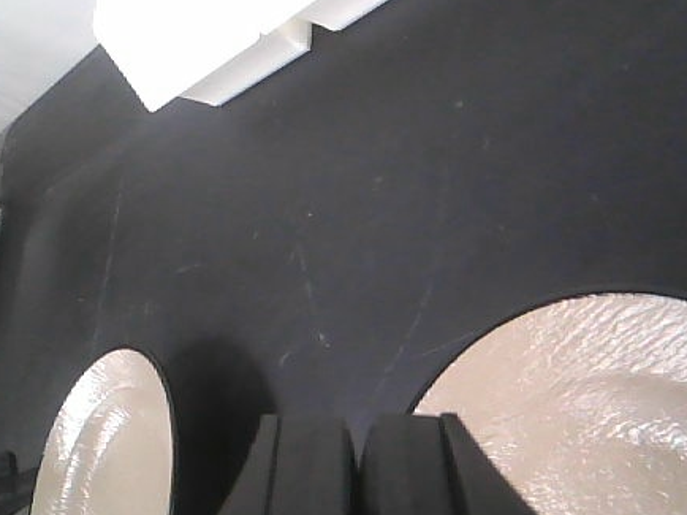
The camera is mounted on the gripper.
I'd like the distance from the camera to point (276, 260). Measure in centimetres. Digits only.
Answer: 55.1
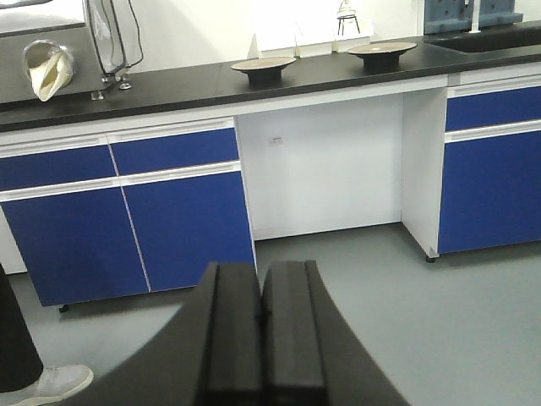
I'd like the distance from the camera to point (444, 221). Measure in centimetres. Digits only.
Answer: 148.2
